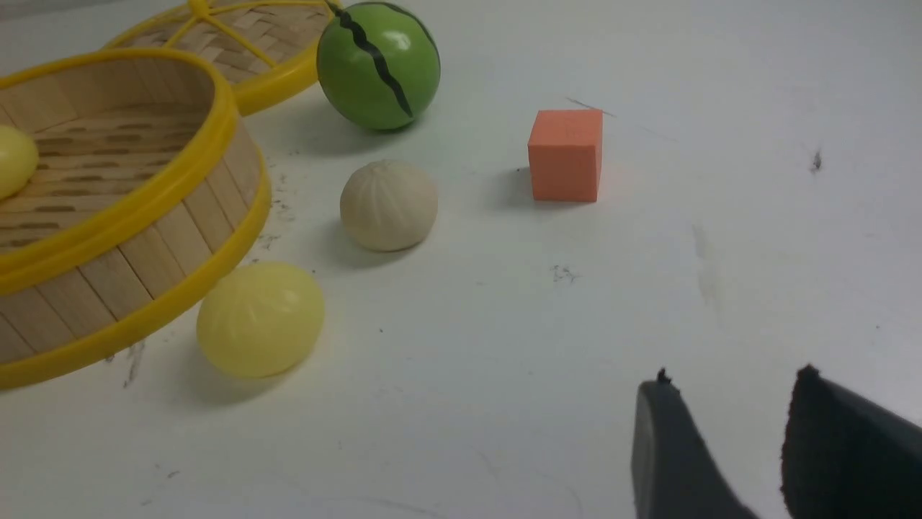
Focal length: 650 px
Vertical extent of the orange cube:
0.036 m
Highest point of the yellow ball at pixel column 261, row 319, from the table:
0.038 m
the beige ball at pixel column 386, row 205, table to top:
0.039 m
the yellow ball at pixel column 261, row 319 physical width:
0.053 m
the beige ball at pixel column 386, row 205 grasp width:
0.050 m
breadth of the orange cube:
0.037 m
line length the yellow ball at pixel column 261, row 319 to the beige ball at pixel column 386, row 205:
0.085 m
